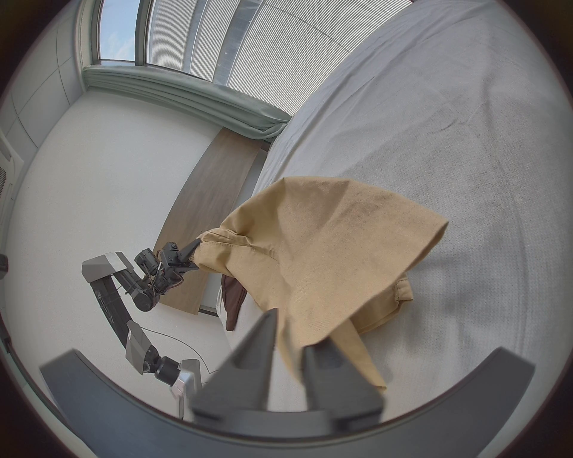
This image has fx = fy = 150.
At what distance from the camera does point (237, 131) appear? Maybe 45 in.
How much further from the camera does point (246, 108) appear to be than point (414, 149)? 34 in, approximately.
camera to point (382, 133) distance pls Looks like 8 in.
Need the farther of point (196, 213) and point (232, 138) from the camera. Point (232, 138), by depth.
